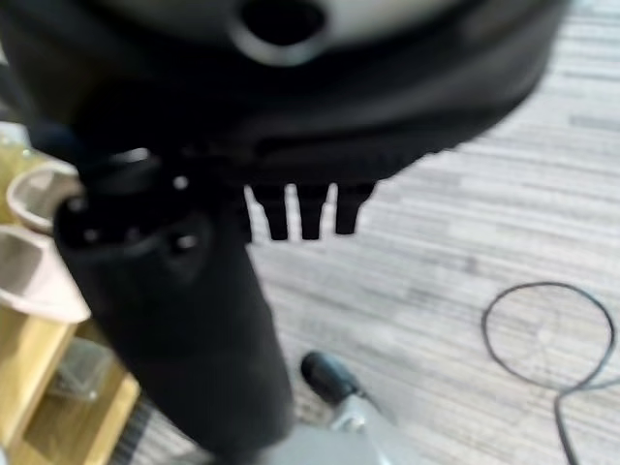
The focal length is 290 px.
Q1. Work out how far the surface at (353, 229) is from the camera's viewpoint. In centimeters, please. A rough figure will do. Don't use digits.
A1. thirteen centimetres

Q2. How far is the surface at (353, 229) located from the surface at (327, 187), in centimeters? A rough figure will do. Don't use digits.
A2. four centimetres

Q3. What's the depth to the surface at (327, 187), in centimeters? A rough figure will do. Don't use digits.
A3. nine centimetres

